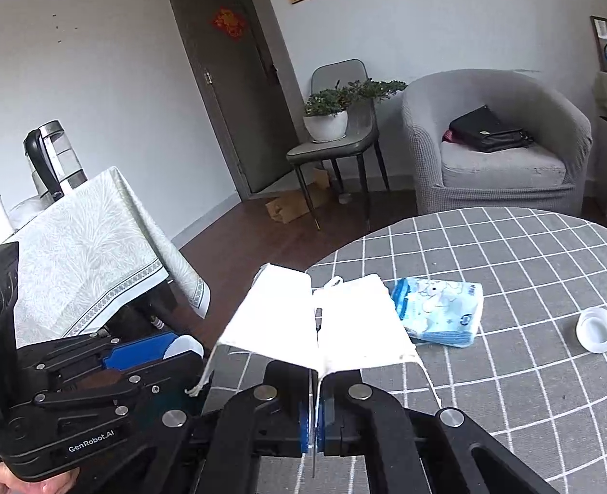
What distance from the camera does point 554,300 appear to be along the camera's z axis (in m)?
0.18

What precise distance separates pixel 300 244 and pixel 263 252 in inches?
8.23

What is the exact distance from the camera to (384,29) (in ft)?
3.89

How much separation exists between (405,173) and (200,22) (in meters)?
2.05

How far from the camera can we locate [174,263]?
647 millimetres

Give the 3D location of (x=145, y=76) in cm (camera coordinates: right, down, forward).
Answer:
(-112.5, -121.6, 162.6)

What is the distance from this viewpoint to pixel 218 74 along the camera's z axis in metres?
2.08

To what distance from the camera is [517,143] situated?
2.845ft

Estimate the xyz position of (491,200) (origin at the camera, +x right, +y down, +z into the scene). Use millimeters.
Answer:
(634, -163, 846)

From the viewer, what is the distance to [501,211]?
12.30 inches

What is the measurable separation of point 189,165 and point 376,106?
139.5 centimetres

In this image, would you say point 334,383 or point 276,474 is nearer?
point 334,383

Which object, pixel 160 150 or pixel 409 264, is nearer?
pixel 409 264

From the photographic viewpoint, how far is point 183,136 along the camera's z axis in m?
1.97

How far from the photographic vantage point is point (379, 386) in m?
0.18

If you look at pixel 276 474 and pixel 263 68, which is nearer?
pixel 276 474

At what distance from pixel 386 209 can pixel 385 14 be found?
3.537 feet

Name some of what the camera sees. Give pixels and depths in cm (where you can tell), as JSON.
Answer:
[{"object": "torn white card", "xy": [313, 322]}, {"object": "blue-and-white tissue pack", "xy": [443, 313], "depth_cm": 20.4}, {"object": "cloth-covered side table", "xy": [86, 245], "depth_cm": 50.4}]
